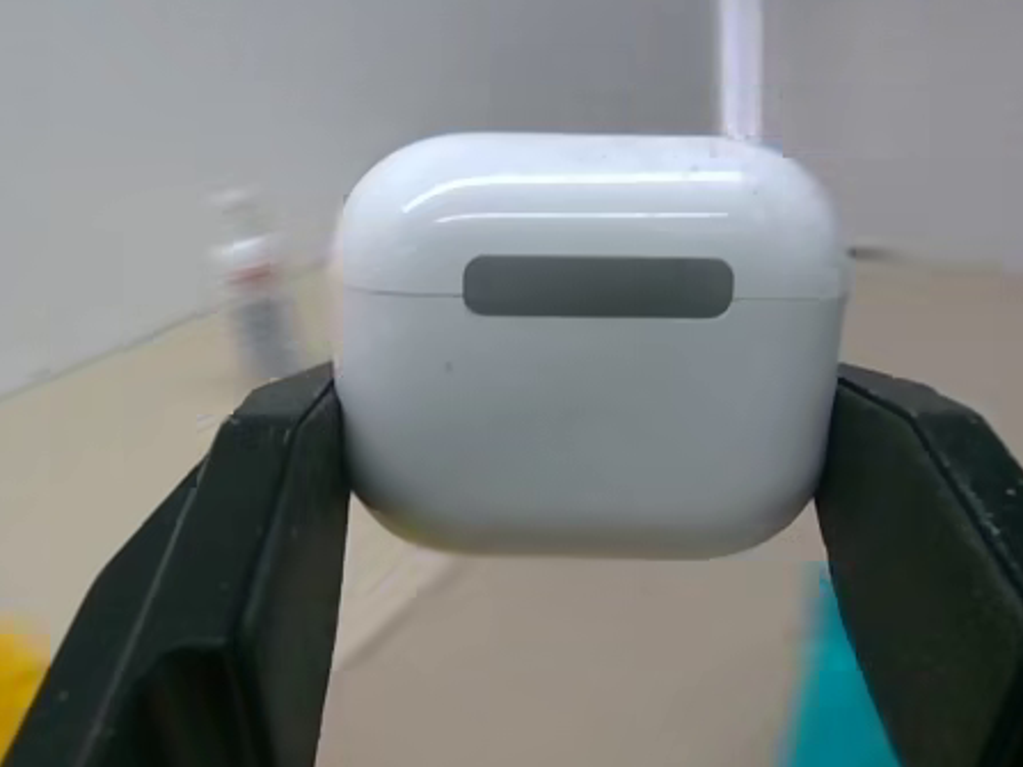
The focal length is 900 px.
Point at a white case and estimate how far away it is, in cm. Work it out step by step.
Position in the image: (564, 385)
Opposite edges: (340, 341), (837, 349)
Span in pixels = √((837 - 340)² + (349 - 341)²) = 497 px
Physical span ≈ 4.7 cm
Depth = focal length × physical span / span in pixels = 900 × 4.7 / 497 = 8.5 cm
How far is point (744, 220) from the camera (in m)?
0.08
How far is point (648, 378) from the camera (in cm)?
8.3
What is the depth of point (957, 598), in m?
0.07
